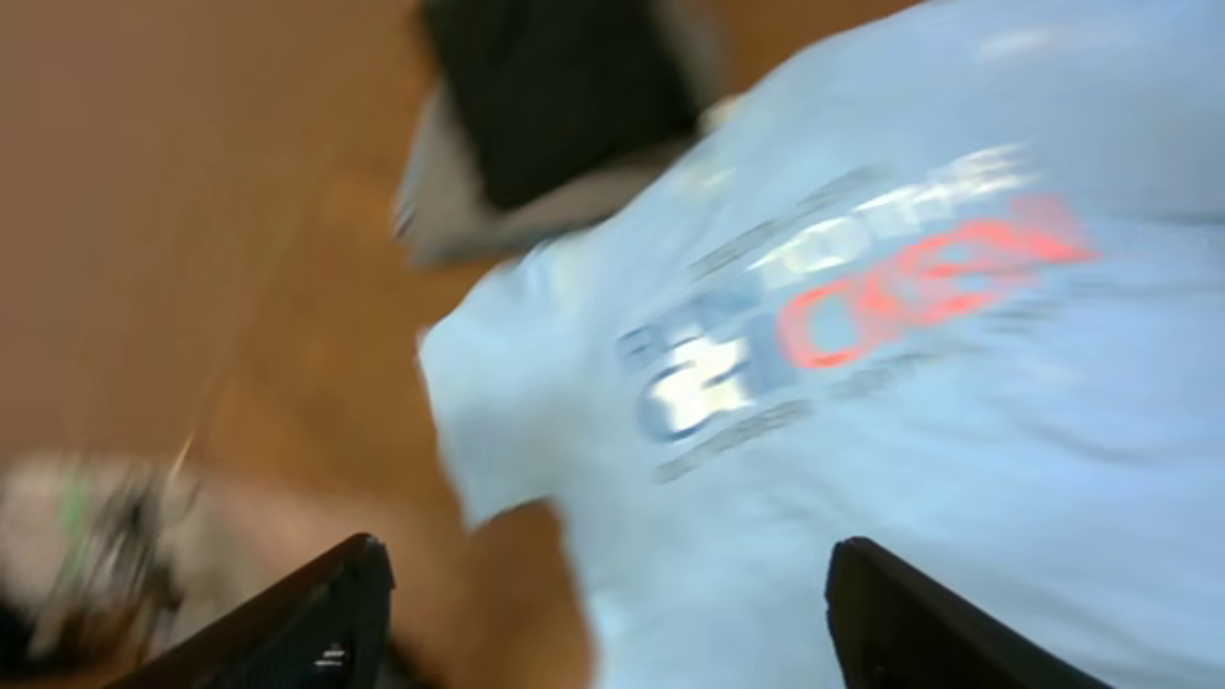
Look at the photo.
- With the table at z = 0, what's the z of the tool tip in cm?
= 35.0
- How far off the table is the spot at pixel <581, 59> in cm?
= 11.2
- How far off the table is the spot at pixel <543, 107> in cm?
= 11.1
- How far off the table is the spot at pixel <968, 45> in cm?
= 0.0
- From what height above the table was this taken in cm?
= 43.8
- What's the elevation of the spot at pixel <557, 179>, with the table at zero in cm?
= 8.2
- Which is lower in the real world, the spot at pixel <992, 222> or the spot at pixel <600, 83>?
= spot at pixel <992, 222>
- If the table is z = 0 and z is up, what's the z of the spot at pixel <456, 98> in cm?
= 12.6
